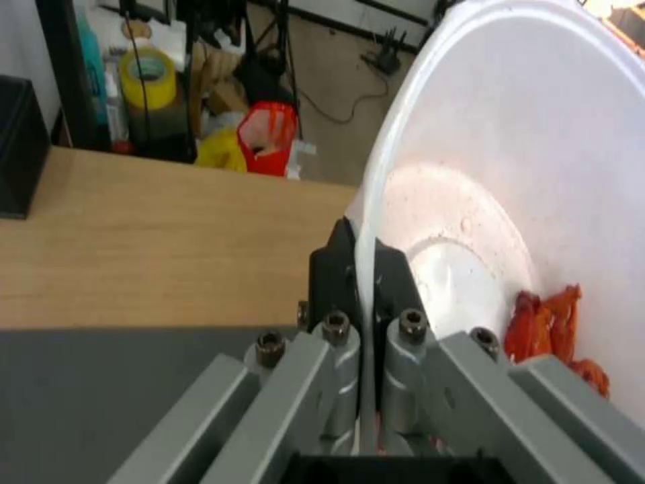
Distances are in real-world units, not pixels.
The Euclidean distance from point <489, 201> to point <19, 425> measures 50.8 cm.
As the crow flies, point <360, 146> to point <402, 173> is 207.9 cm.
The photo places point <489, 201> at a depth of 22.4 cm.
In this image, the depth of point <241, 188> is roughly 62.2 cm.
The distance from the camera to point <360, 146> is 221.6 cm.
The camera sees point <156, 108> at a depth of 80.1 cm.
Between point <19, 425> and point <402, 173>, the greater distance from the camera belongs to point <19, 425>.
